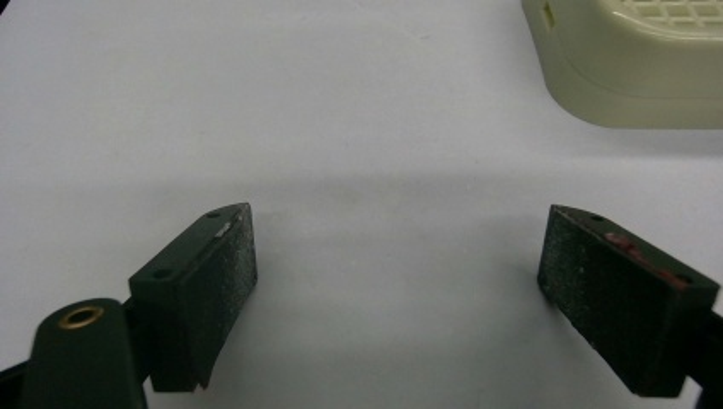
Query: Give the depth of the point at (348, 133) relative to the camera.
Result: 5.0 inches
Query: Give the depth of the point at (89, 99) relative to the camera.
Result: 5.3 inches
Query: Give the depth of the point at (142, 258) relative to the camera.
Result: 3.7 inches
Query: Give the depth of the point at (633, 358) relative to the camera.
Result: 2.5 inches
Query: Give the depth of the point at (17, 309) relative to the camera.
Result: 3.5 inches
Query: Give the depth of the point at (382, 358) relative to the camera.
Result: 3.6 inches
